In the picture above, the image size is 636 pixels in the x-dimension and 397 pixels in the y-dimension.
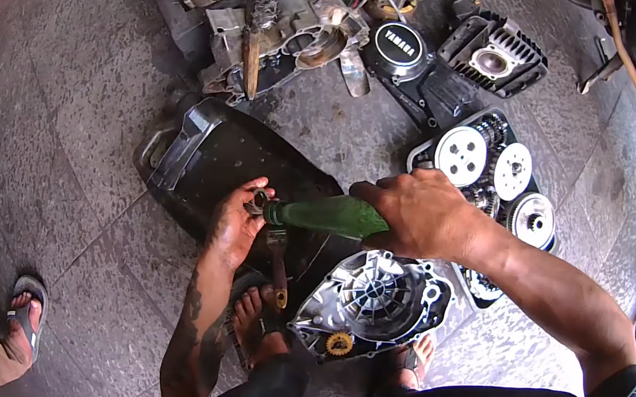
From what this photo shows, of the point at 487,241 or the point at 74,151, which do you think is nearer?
the point at 487,241

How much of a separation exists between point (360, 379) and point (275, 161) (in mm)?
451

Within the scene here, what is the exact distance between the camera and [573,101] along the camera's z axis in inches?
25.36

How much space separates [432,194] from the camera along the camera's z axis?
27.3 cm

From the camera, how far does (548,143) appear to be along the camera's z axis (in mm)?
619

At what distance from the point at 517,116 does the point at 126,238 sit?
0.863 m

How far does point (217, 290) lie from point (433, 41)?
632 mm

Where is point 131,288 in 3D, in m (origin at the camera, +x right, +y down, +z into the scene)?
(-0.352, 0.174, 0.510)

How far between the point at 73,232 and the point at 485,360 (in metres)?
0.915

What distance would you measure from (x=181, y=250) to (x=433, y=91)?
0.550 metres

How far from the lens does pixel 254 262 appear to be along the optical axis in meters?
0.527

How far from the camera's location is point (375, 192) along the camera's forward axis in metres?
0.309

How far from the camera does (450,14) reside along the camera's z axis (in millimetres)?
591

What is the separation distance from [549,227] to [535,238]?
0.047m

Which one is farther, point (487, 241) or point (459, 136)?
point (459, 136)

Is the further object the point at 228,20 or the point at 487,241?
the point at 228,20

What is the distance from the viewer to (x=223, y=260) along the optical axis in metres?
0.387

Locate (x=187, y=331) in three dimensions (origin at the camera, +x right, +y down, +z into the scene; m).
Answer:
(-0.167, 0.171, 0.357)

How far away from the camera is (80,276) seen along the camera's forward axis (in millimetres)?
493

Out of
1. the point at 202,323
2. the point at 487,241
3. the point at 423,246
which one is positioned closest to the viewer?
the point at 487,241

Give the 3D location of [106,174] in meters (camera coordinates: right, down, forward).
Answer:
(-0.405, -0.043, 0.511)

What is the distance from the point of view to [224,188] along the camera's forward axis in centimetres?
52.7

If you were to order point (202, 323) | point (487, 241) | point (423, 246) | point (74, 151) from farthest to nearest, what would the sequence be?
point (74, 151), point (202, 323), point (423, 246), point (487, 241)
